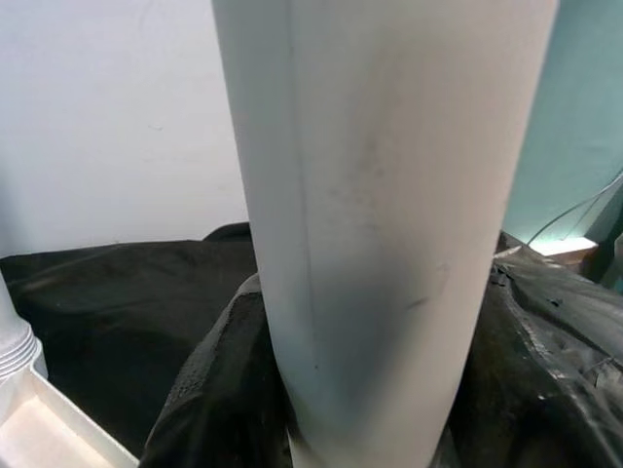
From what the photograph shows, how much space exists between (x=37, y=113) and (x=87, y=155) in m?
0.06

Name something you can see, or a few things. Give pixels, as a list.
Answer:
- leg [380,214]

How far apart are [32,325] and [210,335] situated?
0.44 metres

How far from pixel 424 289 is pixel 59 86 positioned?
48.4cm

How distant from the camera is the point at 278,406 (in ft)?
0.21

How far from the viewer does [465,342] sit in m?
0.06

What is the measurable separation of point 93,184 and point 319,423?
0.49 m

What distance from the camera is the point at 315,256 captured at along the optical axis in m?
0.06

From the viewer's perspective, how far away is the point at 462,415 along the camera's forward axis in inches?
2.54

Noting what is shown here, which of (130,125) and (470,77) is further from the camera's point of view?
(130,125)

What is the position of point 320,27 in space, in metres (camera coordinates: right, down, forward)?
(0.001, -0.024, 0.046)

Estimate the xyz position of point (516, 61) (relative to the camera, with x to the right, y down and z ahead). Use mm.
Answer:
(25, -22, 49)

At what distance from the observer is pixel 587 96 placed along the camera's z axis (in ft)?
2.67

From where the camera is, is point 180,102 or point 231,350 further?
point 180,102

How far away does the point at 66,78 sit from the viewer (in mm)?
412

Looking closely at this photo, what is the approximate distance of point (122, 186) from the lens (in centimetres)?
48.7

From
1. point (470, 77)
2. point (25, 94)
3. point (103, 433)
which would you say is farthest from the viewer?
point (25, 94)

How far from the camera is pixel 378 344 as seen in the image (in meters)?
0.06
